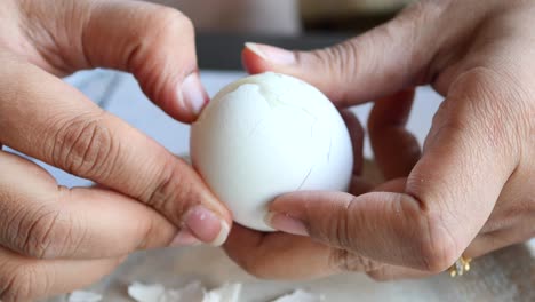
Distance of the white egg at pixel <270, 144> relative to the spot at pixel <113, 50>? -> 6.6cm or so.
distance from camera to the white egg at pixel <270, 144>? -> I'd say 24.8cm.
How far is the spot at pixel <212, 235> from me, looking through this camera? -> Around 25.9cm.
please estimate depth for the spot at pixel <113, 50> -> The camera is 28.3cm from the spot at pixel <113, 50>.
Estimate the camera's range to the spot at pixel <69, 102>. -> Somewhere near 24.8cm.
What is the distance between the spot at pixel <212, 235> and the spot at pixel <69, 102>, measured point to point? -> They're about 5.5cm apart.
